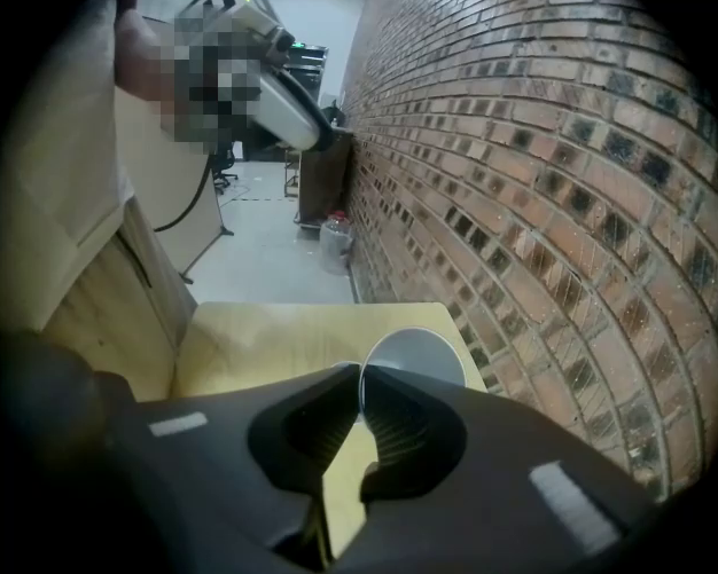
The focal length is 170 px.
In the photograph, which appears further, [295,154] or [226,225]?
[295,154]

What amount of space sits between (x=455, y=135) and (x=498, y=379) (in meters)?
0.63

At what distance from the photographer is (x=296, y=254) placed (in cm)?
156.4

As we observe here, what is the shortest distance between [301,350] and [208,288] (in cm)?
136.1

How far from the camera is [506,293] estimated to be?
11.21 inches

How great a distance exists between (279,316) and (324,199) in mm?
1466

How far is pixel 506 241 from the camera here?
0.28 metres

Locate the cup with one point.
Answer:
(414, 354)

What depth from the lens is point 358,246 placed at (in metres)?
1.28

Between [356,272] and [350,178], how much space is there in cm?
98.4

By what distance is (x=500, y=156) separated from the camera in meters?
0.25

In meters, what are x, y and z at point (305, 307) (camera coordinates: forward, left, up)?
(0.359, 0.113, -0.044)

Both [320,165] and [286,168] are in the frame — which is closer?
[320,165]

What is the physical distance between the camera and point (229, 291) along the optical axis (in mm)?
1159

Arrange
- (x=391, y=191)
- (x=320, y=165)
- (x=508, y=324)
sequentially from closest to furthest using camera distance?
(x=508, y=324) < (x=391, y=191) < (x=320, y=165)

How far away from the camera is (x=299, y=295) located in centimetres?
129.2

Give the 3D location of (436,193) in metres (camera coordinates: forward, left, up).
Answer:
(0.466, -0.239, 0.289)

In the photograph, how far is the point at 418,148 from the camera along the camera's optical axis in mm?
522
